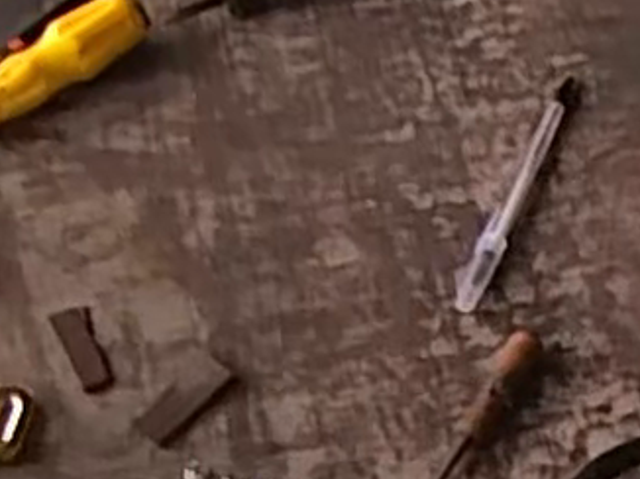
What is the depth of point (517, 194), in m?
0.61
